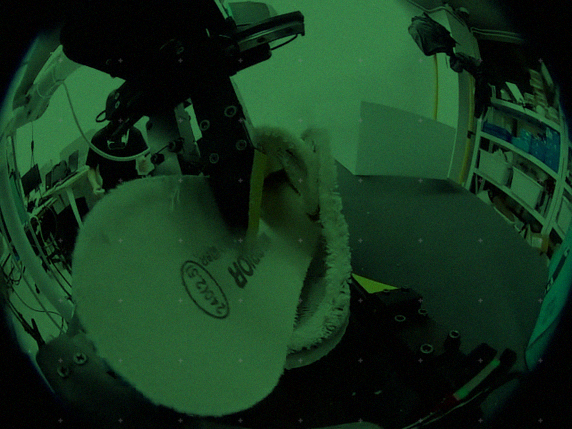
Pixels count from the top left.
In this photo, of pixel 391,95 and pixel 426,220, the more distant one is pixel 391,95.
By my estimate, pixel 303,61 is 106.9 cm from the camera.
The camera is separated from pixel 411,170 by 33.7 cm.
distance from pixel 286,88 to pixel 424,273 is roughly 143.9 cm
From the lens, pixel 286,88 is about 118.5 cm away.
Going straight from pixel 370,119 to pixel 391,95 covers 143.4 cm.
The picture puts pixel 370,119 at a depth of 28.1 cm.
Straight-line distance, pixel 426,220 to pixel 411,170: 19.2 cm.
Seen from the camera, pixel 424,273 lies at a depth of 12.6 cm.
